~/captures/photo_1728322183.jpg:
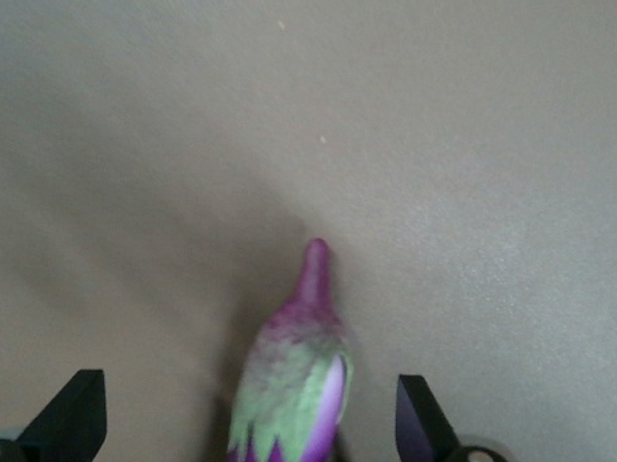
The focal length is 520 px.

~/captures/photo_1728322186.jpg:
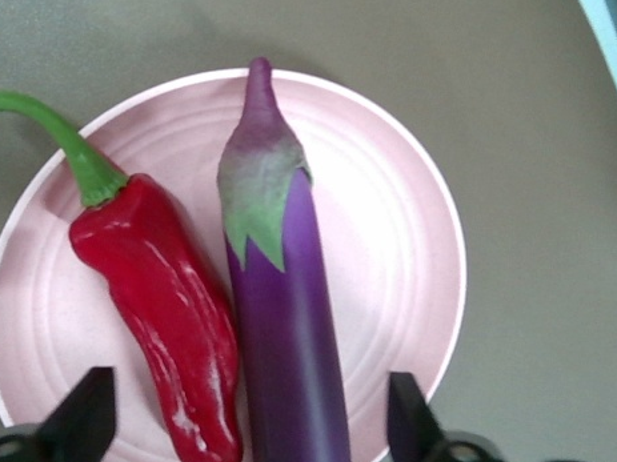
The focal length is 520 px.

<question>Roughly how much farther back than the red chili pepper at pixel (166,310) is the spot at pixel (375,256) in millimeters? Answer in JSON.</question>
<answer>{"value_mm": 64}</answer>
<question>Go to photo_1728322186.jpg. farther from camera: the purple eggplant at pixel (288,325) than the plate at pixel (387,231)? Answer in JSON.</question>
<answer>{"value": false}</answer>
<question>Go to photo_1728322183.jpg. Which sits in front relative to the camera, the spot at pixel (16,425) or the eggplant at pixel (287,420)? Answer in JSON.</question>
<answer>{"value": "eggplant at pixel (287,420)"}</answer>
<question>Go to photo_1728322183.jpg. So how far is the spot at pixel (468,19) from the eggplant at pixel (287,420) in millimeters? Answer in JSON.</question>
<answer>{"value_mm": 149}</answer>
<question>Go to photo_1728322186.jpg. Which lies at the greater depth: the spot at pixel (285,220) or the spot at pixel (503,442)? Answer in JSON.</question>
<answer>{"value": "spot at pixel (503,442)"}</answer>
